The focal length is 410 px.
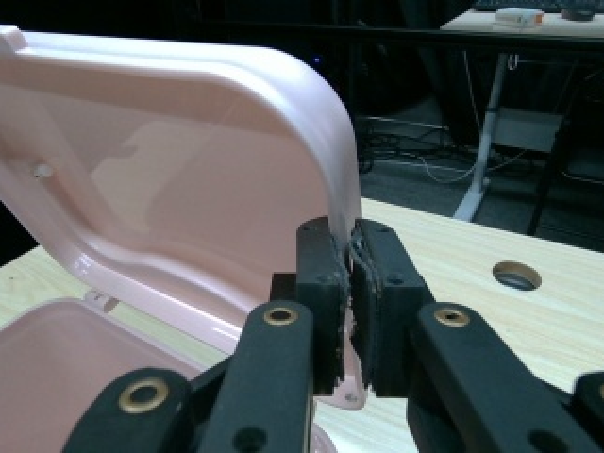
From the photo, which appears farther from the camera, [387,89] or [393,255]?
[387,89]

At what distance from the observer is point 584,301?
0.406 meters

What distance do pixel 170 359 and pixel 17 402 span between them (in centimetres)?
11.9

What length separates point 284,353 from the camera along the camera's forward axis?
0.060m

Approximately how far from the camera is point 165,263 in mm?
231

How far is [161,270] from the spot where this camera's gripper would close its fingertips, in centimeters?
15.0

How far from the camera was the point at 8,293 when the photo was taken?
46.1 centimetres

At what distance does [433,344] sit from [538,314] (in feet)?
1.309

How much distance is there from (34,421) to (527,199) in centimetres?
188.1

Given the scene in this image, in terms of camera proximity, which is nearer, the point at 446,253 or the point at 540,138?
the point at 446,253

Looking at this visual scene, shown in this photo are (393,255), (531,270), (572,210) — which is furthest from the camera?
(572,210)

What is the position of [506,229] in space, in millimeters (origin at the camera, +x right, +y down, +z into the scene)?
(794, 11, 1577)

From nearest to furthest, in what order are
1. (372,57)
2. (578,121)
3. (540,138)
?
1. (578,121)
2. (540,138)
3. (372,57)

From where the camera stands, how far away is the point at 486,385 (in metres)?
0.053

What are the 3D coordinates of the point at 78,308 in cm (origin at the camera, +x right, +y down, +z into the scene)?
(-14.0, 5.1, 25.7)

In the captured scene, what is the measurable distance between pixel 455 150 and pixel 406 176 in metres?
0.324

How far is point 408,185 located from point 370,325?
1887mm

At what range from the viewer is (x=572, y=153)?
3.583 ft

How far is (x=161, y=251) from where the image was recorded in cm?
23.3

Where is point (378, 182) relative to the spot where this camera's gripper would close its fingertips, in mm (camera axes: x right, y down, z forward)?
(352, -217, 1831)

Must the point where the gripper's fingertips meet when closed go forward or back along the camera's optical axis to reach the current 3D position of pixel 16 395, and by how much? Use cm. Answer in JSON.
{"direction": "forward", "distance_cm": 14.4}

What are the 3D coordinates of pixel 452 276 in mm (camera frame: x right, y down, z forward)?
(164, 55, 445)

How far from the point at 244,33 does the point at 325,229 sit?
1471 millimetres

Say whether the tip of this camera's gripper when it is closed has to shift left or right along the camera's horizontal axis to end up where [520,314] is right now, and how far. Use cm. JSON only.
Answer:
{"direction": "right", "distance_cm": 20.3}

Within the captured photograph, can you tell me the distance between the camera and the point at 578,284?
42.6 cm

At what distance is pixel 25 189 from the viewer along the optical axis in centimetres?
23.1

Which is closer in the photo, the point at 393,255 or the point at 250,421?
the point at 250,421
